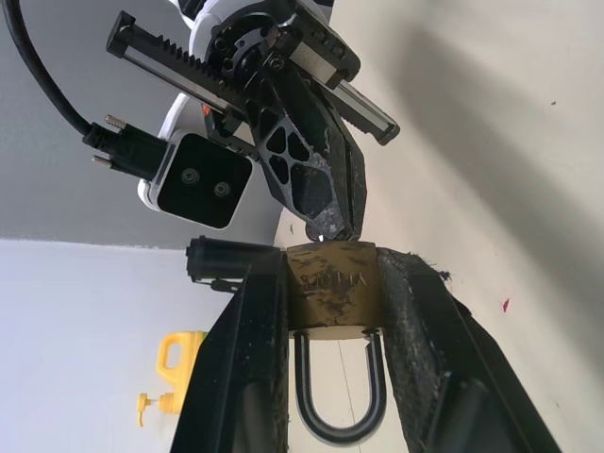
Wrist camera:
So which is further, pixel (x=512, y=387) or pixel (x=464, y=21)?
pixel (x=464, y=21)
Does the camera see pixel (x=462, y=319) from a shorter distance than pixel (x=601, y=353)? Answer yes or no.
Yes
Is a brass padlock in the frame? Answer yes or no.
Yes
